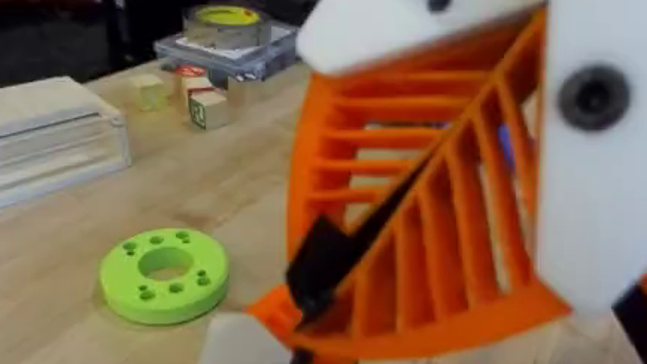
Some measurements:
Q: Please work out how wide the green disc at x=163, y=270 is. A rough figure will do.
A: It measures about 0.09 meters.
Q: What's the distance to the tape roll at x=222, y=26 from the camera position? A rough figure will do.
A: 0.69 meters.
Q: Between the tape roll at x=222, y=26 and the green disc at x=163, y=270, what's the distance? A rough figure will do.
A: approx 0.41 meters
